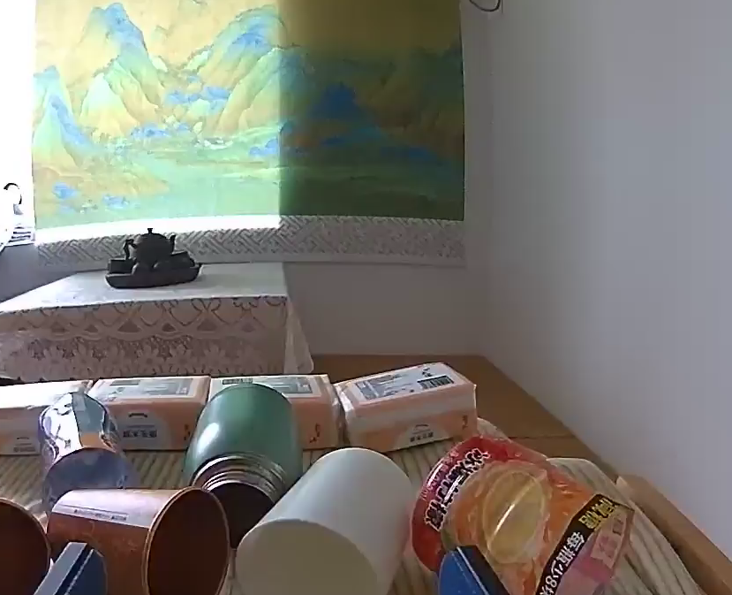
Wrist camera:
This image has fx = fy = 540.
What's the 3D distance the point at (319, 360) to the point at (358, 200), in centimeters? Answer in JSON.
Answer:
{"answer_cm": 54.6}
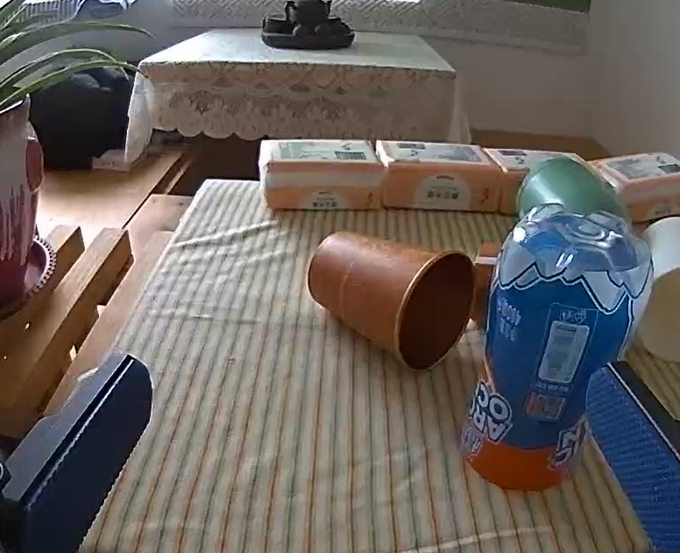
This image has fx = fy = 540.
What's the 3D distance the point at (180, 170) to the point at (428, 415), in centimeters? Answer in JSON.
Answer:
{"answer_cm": 130.7}
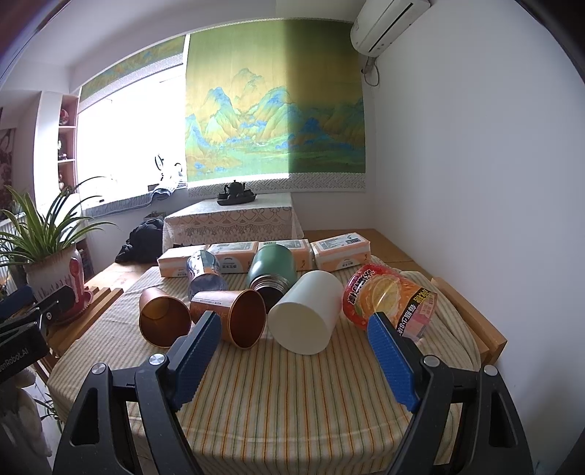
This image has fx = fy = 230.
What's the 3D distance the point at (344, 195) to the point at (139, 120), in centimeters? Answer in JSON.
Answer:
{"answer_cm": 252.5}
